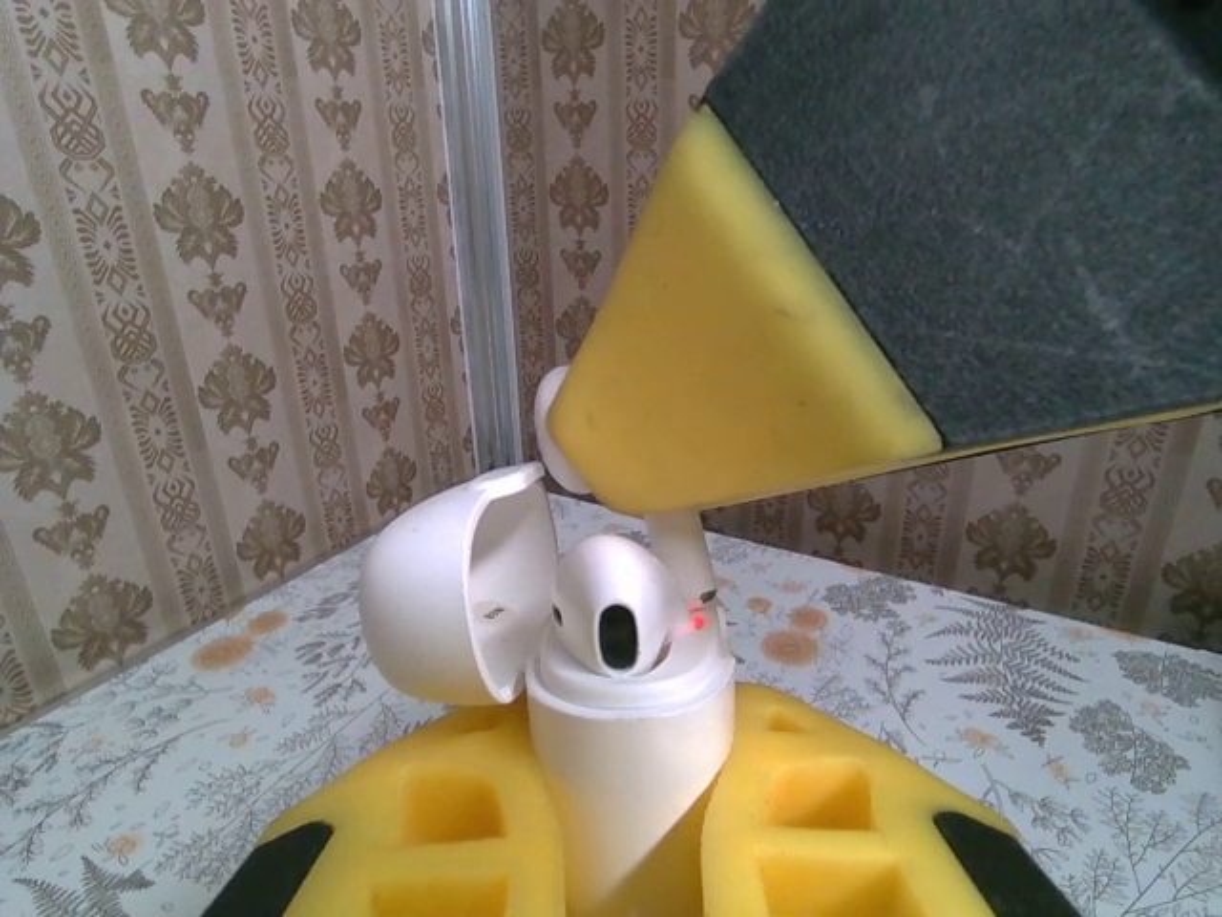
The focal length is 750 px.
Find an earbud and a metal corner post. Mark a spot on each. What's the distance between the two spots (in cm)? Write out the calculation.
Earbud: at (617, 600), depth ≈ 6.7 cm
Metal corner post: at (455, 33), depth ≈ 70.4 cm
Gap across the image ≈ 44.7 cm
Depth gap = 70.4 - 6.7 = 63.7 cm
Distance = √(gap across the image² + depth gap²) = √(44.7² + 63.7²) = 77.8 cm
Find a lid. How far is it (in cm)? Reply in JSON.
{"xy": [455, 577], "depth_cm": 6.5}
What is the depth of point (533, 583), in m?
0.08
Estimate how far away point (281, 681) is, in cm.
50.8
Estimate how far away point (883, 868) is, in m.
0.06
